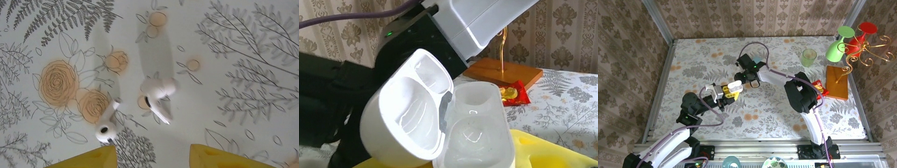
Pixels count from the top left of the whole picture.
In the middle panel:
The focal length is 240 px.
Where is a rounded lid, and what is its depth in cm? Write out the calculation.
Location: (406, 119)
Edge pixels: (381, 87), (443, 143)
Span in pixels = sqrt((443 - 381)^2 + (143 - 87)^2) = 84 px
Actual span ≈ 2.2 cm
Depth = focal length * actual span / span in pixels = 240 * 2.2 / 84 = 6.3 cm
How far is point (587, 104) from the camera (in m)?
0.550
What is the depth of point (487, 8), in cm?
19.7
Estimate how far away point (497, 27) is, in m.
0.205
